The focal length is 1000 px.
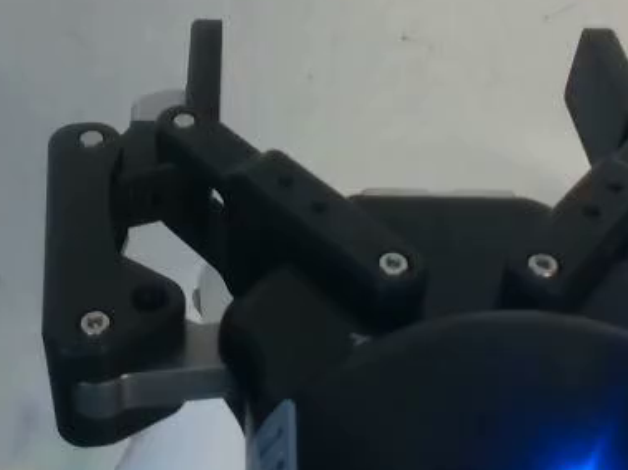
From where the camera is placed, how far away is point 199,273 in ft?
1.847

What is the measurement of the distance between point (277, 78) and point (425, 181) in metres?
0.107

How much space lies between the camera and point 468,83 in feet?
1.631

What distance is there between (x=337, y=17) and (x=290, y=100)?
50 millimetres

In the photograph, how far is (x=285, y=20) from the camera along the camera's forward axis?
0.457 m

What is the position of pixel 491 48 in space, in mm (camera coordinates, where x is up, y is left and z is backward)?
(90, -85, -485)

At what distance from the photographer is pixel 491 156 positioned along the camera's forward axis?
0.532 meters

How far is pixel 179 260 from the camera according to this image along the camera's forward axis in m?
0.553

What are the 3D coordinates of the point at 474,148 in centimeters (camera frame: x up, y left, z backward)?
(4.5, -8.4, -52.6)

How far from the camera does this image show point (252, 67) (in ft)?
1.547

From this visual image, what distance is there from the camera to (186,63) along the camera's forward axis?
465 millimetres

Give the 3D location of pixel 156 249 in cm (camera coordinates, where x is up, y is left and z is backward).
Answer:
(-0.8, 8.6, -54.5)

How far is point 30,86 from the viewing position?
0.461m

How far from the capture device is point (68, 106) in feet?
1.547
